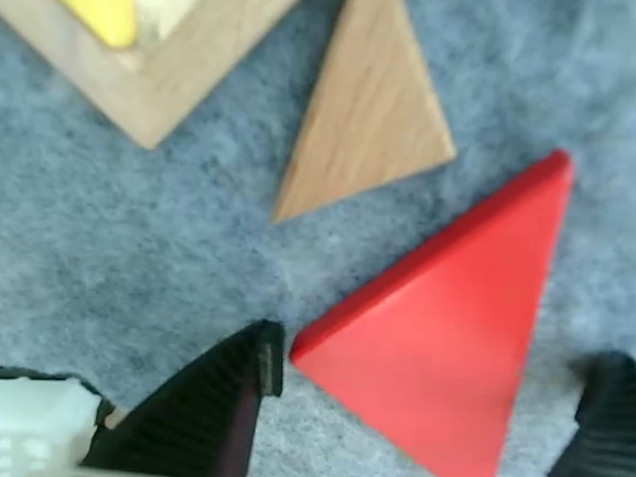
[INFO] camera range to the plain wooden triangle at pixel <369, 119>: 78 millimeters
[INFO] measured depth of pixel <257, 125>: 85 millimeters
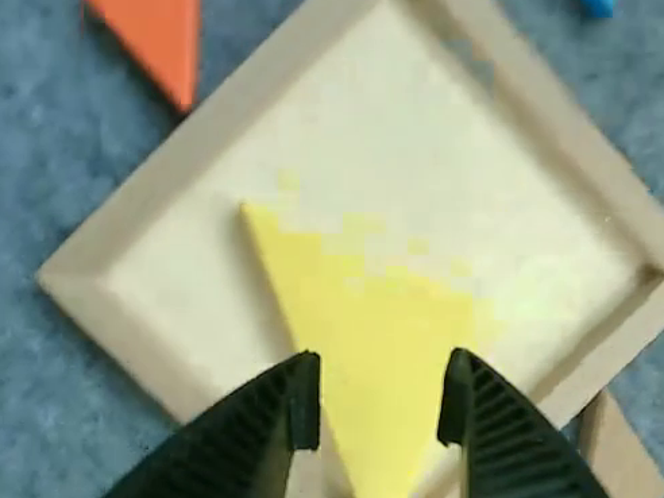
[INFO] camera range to the yellow triangle at pixel <370, 336>: 153 millimeters
[INFO] measured depth of pixel <558, 348>: 158 millimeters
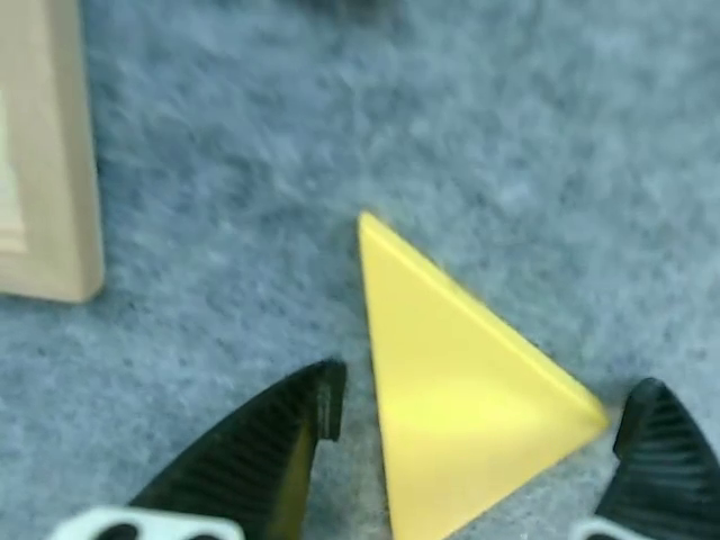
[INFO] camera range to the yellow triangle at pixel <460, 384>: 106 millimeters
[INFO] measured depth of pixel <432, 41>: 84 millimeters
